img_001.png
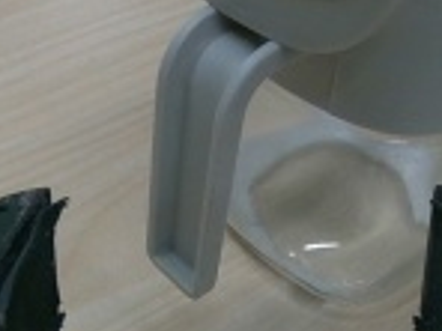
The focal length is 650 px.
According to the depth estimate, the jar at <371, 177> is 237 mm from the camera.
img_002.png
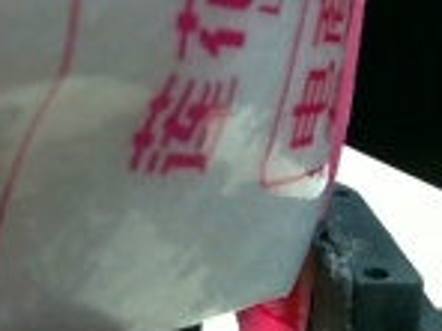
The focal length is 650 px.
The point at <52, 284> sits 62 mm from the camera.
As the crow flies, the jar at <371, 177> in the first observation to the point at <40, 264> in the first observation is 169 mm.
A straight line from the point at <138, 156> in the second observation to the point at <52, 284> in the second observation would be 15 mm long.
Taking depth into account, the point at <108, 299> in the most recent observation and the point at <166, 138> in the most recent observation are 19 mm apart.
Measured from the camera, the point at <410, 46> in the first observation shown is 137 mm away.
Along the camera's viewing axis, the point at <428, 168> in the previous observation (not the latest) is 236 mm out.
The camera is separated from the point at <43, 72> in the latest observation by 50 mm.
